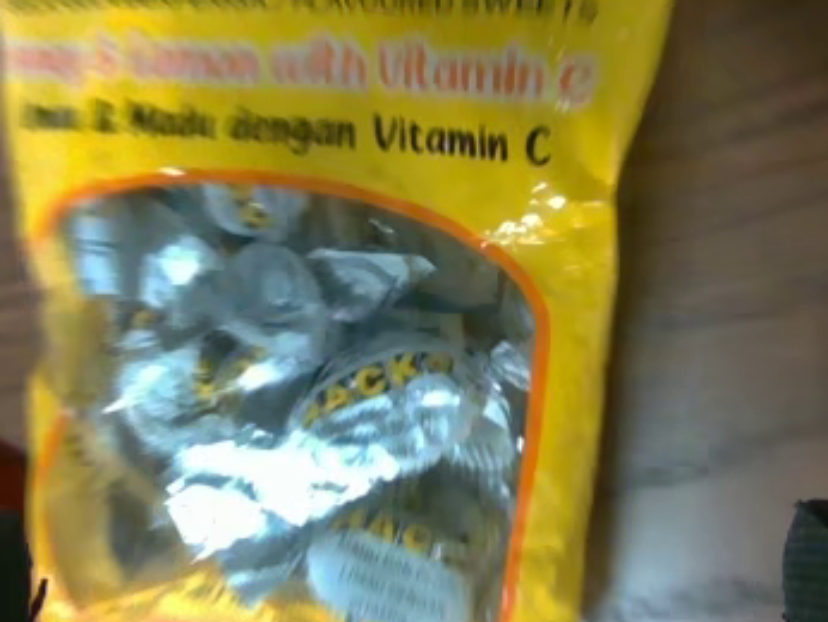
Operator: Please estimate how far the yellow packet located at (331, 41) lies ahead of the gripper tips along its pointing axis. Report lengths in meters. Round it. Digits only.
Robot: 0.03
